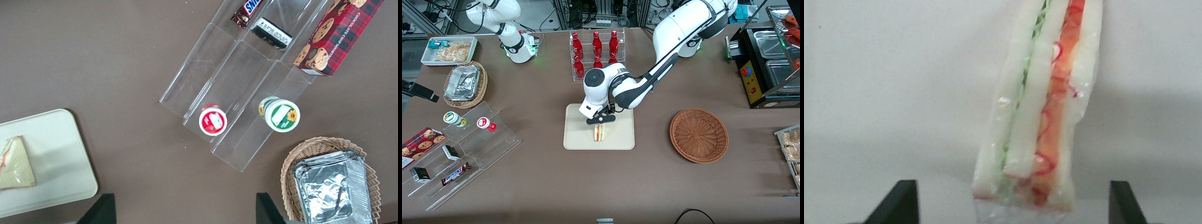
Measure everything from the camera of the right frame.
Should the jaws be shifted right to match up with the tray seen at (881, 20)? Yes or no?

no

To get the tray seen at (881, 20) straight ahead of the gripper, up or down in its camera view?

up

